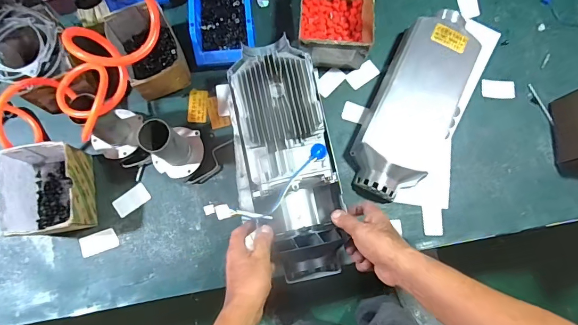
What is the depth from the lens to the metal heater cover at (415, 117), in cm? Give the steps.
Opposite edges: (458, 12), (372, 200)
Actual size across the line of sight ≈ 38.7 cm
Size in the image = √((458 − 372)² + (200 − 12)²) = 207 px
Focal length ≈ 380 px
Depth = focal length × actual size / size in the image = 380 × 38.7 / 207 = 71.0 cm
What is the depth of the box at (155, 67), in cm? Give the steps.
Opposite edges: (124, 8), (169, 94)
Actual size across the line of sight ≈ 18.5 cm
Size in the image = √((169 − 124)² + (94 − 8)²) = 97 px
Depth = focal length × actual size / size in the image = 380 × 18.5 / 97 = 72.5 cm
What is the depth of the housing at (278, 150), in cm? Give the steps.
Opposite edges: (260, 46), (308, 280)
Actual size across the line of sight ≈ 36.9 cm
Size in the image = √((308 − 260)² + (280 − 46)²) = 239 px
Depth = focal length × actual size / size in the image = 380 × 36.9 / 239 = 58.7 cm
